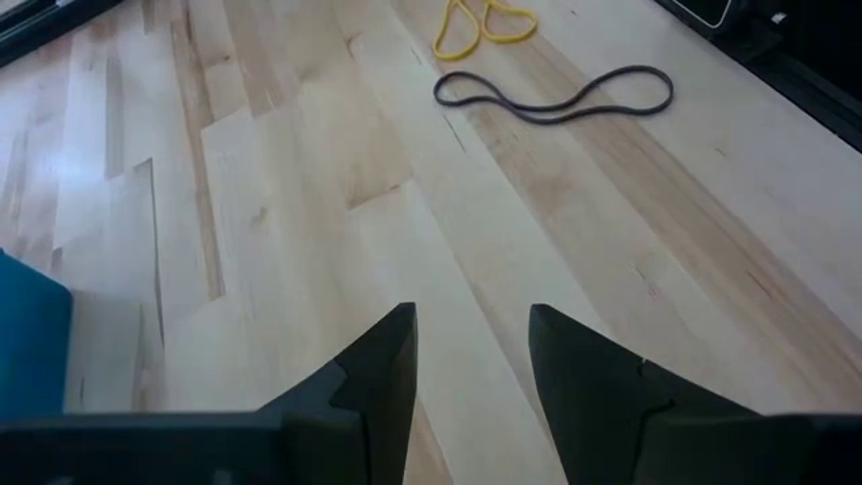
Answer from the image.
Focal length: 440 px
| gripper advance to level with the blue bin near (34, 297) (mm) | 141 |
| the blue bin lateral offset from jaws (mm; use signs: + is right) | -257 |
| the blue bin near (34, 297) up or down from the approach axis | down |
